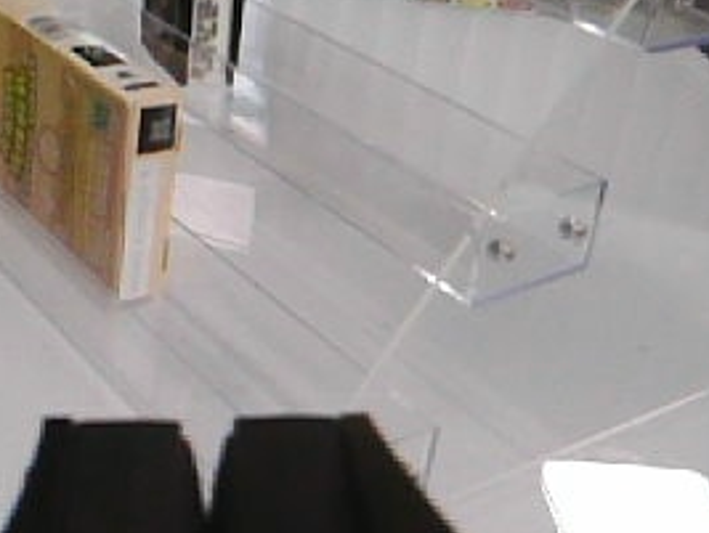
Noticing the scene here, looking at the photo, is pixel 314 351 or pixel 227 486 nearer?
pixel 227 486

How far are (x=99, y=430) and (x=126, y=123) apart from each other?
35.7cm

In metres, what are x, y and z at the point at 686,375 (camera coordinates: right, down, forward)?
(0.124, 0.040, 0.523)

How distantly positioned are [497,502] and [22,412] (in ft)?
0.514

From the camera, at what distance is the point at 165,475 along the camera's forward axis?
4.06 inches

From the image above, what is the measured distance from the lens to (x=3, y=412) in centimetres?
42.9

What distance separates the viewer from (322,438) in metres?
0.110

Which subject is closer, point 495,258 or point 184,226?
point 495,258

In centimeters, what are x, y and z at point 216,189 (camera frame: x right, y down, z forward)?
(-6.3, -3.5, 59.6)

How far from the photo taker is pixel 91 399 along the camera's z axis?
0.443m

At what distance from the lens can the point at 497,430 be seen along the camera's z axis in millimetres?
468

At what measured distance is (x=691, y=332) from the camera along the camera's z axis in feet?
1.815

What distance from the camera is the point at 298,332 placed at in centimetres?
50.2

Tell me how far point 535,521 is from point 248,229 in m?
0.194

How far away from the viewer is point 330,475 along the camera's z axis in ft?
0.347

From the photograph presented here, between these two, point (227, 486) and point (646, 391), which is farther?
point (646, 391)

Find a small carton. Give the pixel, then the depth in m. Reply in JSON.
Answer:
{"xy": [59, 128], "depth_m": 0.493}
